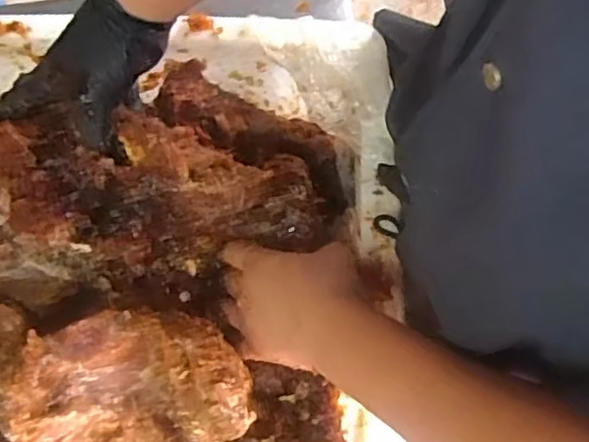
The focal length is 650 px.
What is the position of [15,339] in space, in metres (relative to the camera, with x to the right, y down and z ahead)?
(-0.232, 0.100, 0.530)

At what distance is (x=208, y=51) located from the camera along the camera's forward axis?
23.03 inches

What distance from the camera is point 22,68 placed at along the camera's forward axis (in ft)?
2.016

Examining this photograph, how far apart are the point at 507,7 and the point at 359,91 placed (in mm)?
278

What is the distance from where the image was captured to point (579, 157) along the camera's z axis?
284mm

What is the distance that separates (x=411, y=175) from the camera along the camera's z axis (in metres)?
0.361

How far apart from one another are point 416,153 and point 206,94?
0.285m

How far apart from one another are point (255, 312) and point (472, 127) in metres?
0.237

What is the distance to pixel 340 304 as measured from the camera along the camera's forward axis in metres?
0.446

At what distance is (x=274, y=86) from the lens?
0.637 metres

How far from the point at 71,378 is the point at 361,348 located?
0.725 ft

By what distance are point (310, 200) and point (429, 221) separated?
0.675 ft

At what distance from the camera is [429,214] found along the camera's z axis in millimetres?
353

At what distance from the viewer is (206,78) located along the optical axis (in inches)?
24.16

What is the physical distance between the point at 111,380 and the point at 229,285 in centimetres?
12.3

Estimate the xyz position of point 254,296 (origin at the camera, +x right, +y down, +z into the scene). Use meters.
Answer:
(-0.030, 0.058, 0.485)

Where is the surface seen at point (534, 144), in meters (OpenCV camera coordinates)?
(0.108, -0.033, 0.296)

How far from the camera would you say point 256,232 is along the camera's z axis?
0.535m
